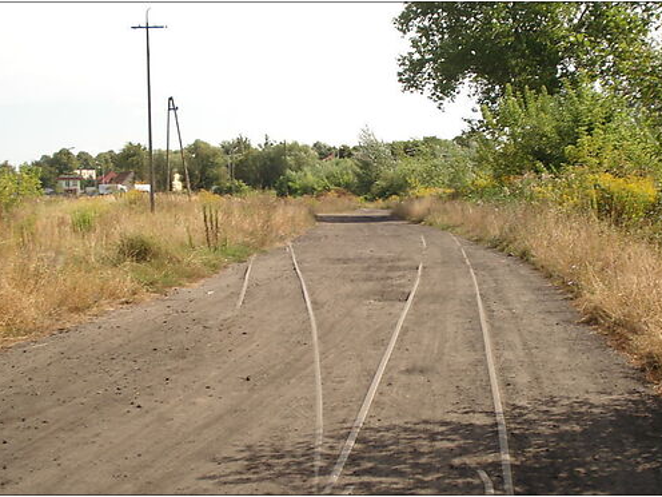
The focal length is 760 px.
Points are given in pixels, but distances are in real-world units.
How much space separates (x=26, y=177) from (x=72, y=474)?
27.0 meters

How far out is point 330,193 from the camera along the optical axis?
248ft

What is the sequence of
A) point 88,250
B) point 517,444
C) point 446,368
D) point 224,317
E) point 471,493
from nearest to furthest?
point 471,493 → point 517,444 → point 446,368 → point 224,317 → point 88,250

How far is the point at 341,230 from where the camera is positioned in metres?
36.5

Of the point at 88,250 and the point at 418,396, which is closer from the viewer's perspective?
the point at 418,396

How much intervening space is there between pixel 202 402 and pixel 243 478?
2169mm

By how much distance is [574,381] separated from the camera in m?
8.13

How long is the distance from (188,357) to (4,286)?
11.4 ft

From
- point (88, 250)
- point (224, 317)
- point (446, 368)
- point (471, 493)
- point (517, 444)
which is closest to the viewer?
point (471, 493)

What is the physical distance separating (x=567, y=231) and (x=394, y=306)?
6.97 metres

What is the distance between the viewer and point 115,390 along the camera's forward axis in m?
7.98

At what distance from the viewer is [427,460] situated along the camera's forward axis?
574cm

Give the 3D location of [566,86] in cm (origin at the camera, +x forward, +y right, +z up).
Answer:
(2934, 916, 630)

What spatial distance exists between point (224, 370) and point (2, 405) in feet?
7.93

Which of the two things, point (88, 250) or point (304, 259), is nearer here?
point (88, 250)

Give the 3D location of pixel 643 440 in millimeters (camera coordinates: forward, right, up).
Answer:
(6186, 2567, -1571)

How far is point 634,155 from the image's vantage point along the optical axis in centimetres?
2152

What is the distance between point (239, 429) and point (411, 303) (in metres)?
7.17

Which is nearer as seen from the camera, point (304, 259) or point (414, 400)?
point (414, 400)

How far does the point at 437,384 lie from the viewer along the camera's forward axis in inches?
318

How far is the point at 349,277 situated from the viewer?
1728cm

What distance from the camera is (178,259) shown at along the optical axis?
18.3 metres

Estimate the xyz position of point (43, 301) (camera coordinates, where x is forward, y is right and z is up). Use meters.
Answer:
(11.93, -4.53, -0.83)
